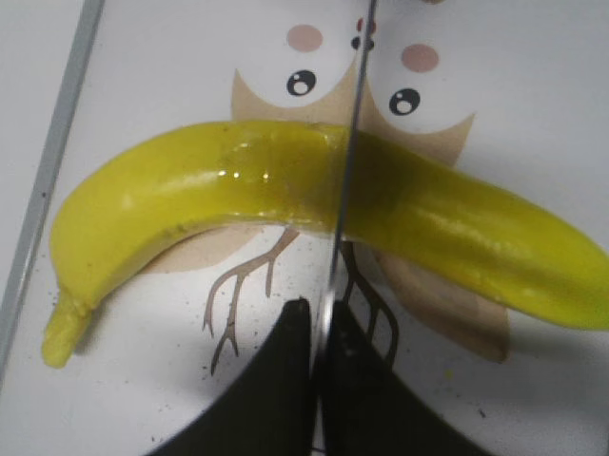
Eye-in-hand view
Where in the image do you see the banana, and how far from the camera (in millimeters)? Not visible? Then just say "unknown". 239,181, 133 mm
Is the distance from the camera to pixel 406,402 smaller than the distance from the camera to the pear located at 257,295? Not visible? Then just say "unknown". unknown
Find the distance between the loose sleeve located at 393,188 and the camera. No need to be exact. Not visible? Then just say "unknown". unknown
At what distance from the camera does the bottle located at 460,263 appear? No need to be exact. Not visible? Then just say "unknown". unknown
